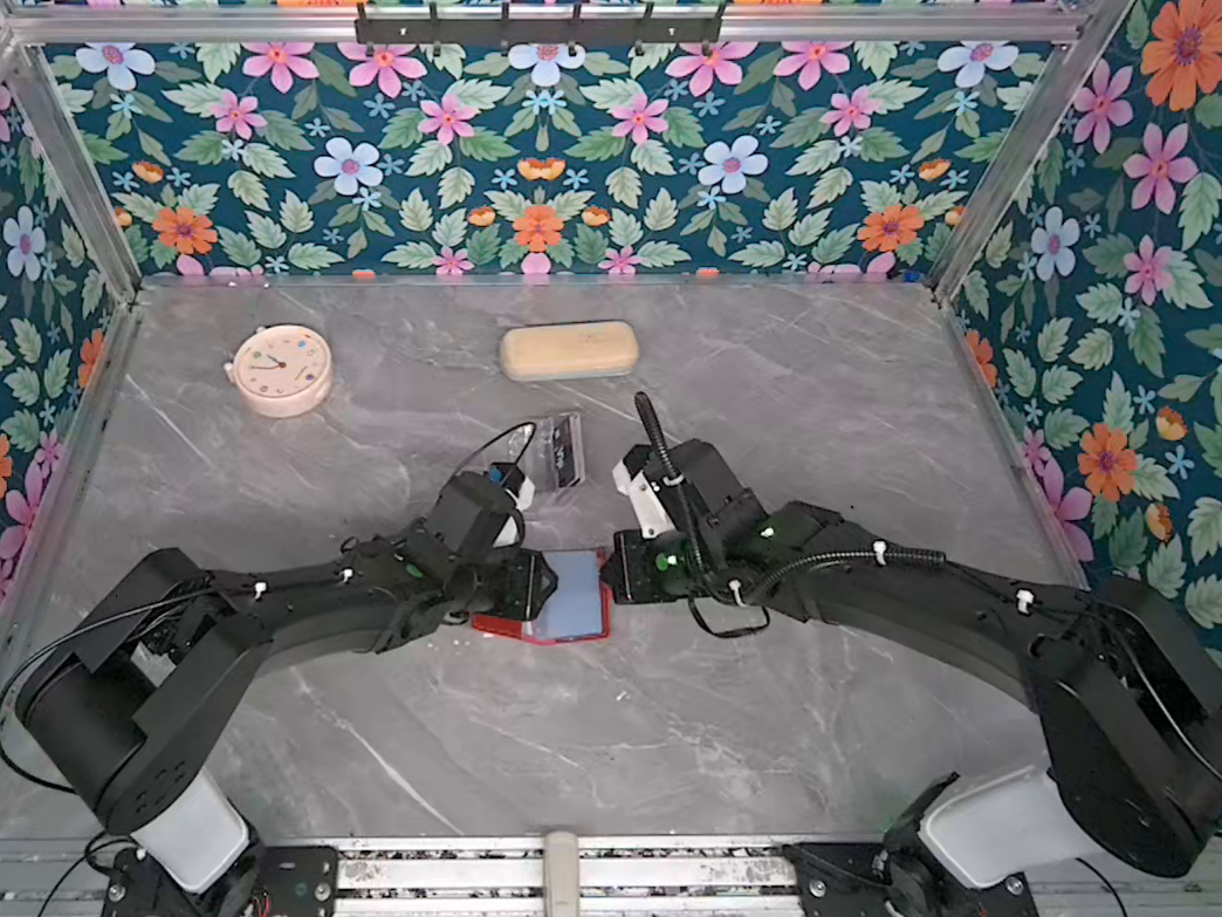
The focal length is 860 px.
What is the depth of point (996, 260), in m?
1.159
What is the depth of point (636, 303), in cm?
121.3
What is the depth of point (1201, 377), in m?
0.832
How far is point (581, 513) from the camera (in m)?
0.999
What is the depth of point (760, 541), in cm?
64.8
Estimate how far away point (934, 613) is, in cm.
52.8
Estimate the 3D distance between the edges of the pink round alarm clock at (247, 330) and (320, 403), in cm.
15.0
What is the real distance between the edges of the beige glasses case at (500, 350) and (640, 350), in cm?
18.0
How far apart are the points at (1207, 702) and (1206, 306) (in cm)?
52.8
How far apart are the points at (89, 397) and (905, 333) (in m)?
1.117
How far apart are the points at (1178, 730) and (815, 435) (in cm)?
65.4
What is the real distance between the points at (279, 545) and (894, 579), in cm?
66.5
